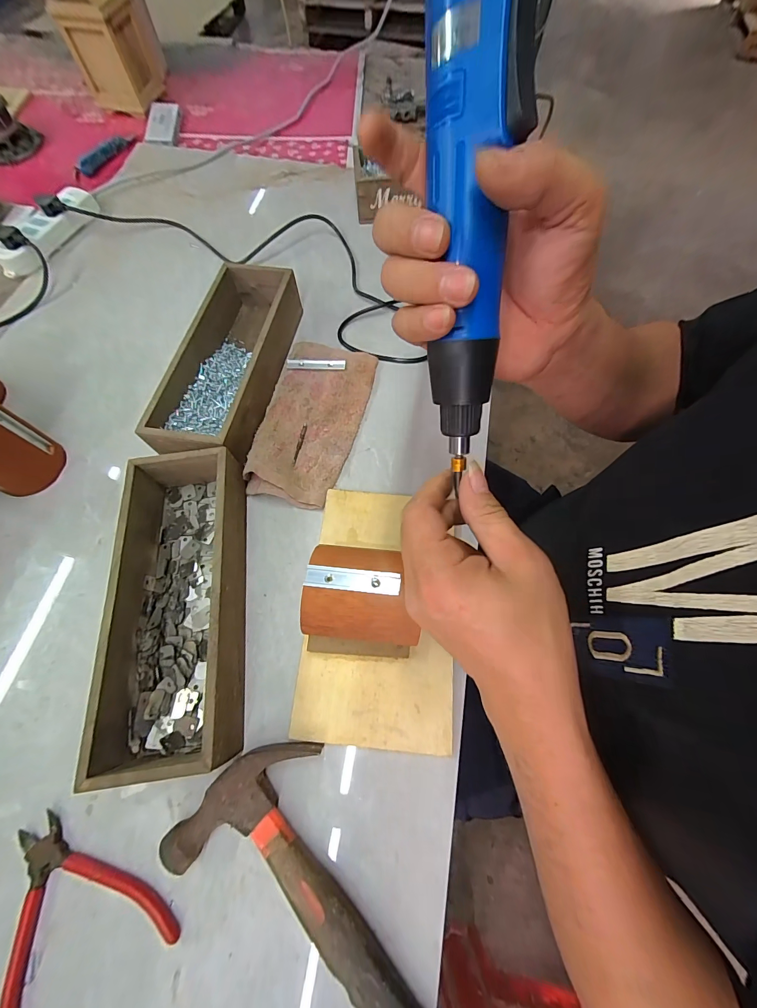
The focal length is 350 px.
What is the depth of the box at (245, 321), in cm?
45.1
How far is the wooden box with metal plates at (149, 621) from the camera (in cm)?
34.1
